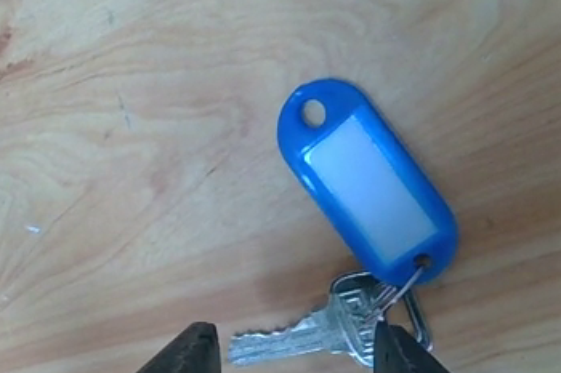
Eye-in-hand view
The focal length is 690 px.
Q1. Which side border of the image, left or right, has more space between it and the blue tag at (382, 204)?
A1. Left

Q2. To slide the blue tag at (382, 204) away from the centre of the photo, which side of it should I push, right or left?
A2. Left

